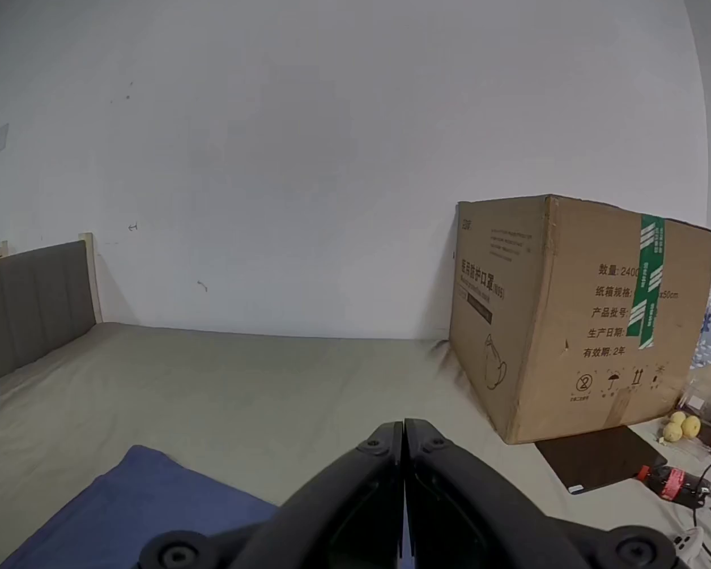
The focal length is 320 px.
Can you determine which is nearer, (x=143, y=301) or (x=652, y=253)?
(x=652, y=253)

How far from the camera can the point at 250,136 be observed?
103.7 centimetres

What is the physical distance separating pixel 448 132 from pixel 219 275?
96.7cm

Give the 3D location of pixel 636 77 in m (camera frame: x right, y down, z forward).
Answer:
(1.186, -0.940, 0.835)

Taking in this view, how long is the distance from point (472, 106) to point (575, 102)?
0.443m

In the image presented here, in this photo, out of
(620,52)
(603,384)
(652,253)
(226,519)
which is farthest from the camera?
(620,52)

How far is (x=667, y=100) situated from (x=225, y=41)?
6.393 ft

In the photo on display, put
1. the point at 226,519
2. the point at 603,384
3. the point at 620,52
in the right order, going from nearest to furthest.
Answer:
the point at 226,519 < the point at 603,384 < the point at 620,52

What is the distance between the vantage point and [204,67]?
982 millimetres

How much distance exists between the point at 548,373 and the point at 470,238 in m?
0.505

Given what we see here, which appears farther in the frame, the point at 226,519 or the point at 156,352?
the point at 156,352

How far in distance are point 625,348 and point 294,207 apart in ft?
3.426

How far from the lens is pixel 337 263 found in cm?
111.9

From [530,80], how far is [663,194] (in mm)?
825

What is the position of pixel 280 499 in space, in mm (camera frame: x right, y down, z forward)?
(-135, 344, 445)

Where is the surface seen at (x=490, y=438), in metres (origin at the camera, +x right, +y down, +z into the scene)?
(0.271, 0.326, 0.582)

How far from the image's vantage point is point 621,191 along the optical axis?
0.977 meters

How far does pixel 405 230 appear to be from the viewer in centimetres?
108.4

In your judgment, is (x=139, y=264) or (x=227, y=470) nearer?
(x=227, y=470)

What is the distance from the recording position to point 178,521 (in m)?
0.366

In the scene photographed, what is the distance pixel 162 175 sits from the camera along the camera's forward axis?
42.54 inches

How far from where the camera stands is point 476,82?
37.09 inches

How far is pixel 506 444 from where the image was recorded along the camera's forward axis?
56.0 centimetres
